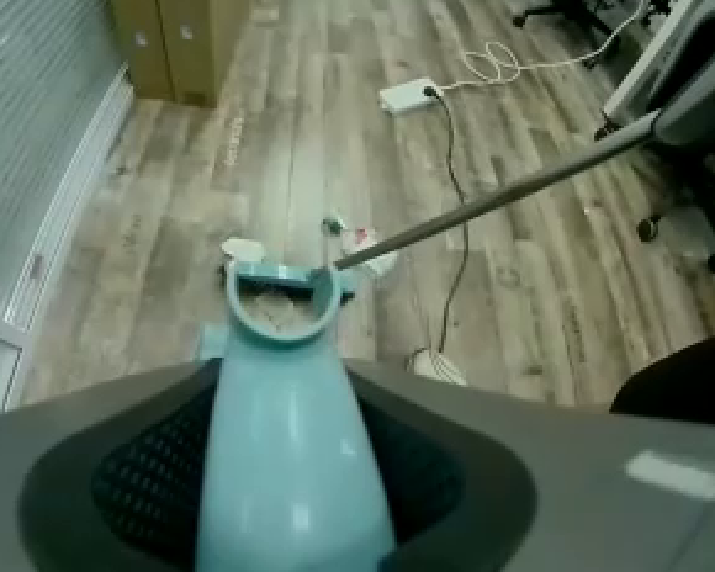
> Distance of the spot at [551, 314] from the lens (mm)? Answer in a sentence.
As far as I can tell, the spot at [551, 314] is 936 millimetres from the camera.
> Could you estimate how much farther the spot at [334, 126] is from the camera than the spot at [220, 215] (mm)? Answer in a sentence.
The spot at [334, 126] is farther from the camera than the spot at [220, 215] by 184 millimetres.
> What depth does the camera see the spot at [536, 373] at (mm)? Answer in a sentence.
The camera is separated from the spot at [536, 373] by 868 millimetres.
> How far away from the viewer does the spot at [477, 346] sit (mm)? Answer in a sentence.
The camera is separated from the spot at [477, 346] by 853 millimetres.
